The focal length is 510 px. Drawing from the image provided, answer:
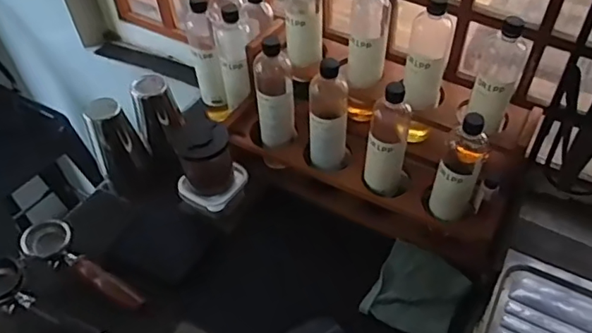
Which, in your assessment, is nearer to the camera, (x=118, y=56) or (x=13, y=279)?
(x=13, y=279)

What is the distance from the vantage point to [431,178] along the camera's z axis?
86.0 cm

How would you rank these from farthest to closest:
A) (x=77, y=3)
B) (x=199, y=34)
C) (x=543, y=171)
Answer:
(x=77, y=3) > (x=199, y=34) > (x=543, y=171)

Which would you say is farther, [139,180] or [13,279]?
[139,180]

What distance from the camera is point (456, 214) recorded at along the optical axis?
2.719 ft

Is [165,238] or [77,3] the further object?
[77,3]

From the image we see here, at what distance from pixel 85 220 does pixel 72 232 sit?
7.7 cm

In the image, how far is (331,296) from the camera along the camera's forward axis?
2.767ft

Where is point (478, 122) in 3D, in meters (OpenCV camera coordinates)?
(0.267, -0.065, 0.714)

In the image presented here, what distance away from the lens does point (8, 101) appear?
1479mm

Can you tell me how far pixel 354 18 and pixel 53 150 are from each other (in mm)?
1071

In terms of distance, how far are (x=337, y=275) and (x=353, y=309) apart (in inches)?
2.58

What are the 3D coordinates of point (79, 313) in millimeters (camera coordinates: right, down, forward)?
(-333, 231, 843)

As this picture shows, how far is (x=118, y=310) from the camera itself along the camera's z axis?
0.851 m

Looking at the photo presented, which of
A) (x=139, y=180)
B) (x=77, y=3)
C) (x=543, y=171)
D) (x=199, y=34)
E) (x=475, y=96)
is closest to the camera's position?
(x=475, y=96)

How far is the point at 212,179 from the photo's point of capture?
0.916m

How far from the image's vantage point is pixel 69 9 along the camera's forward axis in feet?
4.255

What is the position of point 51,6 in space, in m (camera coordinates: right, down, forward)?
(-0.570, -0.377, 1.310)

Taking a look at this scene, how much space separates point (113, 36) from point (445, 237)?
1001 millimetres

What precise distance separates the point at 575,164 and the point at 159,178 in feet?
2.585

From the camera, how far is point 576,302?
0.865 m

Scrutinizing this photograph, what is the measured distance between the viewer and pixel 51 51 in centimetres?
147.0

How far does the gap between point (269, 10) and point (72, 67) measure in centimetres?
68.2
